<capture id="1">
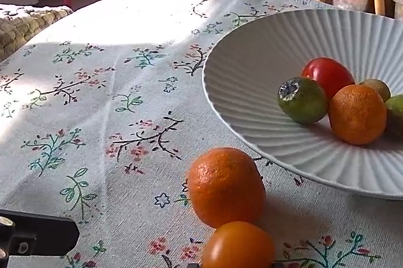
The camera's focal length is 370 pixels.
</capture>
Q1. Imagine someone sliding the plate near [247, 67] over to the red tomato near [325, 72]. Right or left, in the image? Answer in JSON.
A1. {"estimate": "right"}

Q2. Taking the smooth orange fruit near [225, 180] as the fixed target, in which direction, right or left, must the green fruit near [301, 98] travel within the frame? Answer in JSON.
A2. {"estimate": "left"}

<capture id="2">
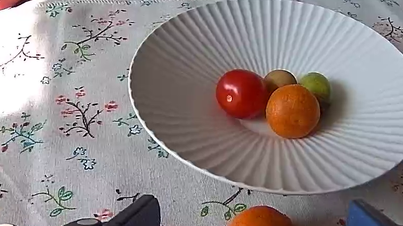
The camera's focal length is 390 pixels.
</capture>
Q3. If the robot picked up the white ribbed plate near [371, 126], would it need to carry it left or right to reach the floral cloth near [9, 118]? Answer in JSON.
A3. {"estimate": "left"}

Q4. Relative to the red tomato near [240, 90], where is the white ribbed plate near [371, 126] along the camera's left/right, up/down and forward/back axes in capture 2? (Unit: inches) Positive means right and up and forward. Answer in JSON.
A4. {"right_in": 3.5, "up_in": -1.0, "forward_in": -0.1}

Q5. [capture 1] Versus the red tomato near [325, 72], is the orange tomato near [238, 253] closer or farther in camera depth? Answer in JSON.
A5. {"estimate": "closer"}

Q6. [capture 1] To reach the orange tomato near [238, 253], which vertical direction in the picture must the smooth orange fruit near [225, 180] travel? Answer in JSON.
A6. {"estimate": "down"}

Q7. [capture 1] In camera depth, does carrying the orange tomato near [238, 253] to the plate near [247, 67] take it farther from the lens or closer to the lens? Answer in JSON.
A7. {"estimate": "farther"}

